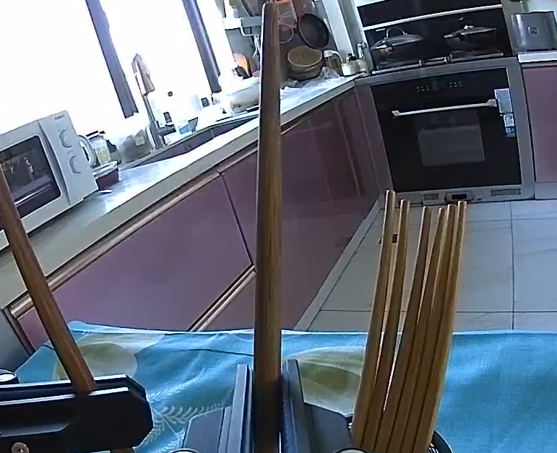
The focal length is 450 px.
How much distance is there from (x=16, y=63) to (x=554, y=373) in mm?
1781

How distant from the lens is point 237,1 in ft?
7.769

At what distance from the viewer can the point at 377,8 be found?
249.8cm

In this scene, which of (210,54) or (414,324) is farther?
(210,54)

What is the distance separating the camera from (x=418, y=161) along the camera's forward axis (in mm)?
2409

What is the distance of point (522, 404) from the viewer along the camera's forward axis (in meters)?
0.272

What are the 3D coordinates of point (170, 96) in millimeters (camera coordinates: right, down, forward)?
(-457, -567, 1818)

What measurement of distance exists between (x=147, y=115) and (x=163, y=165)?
530 millimetres

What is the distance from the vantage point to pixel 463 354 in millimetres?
336

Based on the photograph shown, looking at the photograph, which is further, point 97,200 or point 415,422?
point 97,200

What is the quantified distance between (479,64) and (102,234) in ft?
6.515

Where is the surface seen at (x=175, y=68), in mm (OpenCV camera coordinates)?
(-546, -863, 2245)

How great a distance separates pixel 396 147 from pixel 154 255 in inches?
70.18

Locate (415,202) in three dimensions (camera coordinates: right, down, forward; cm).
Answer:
(80.2, -14.9, 252.5)

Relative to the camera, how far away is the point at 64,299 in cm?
77.5

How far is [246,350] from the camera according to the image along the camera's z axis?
426 millimetres

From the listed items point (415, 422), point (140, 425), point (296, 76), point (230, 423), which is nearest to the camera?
point (230, 423)

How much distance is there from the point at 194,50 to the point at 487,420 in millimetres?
2491

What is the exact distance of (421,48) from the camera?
90.05 inches

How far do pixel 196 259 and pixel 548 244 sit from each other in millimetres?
1575

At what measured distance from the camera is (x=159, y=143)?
1.689 metres

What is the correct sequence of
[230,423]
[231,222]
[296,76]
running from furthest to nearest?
[296,76]
[231,222]
[230,423]
